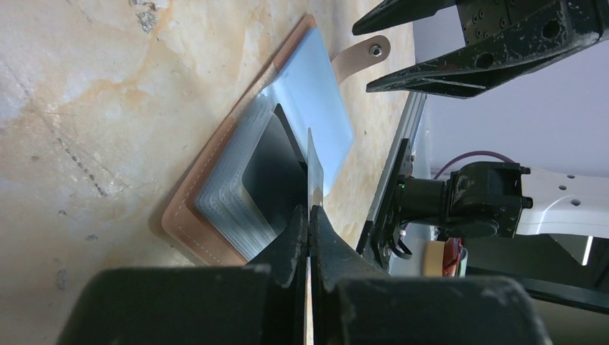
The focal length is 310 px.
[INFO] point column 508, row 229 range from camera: 35 cm
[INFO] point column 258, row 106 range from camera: 15 cm
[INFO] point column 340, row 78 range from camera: 24 cm
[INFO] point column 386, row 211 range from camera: 39 cm
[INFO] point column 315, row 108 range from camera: 20 cm
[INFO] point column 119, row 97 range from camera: 10 cm
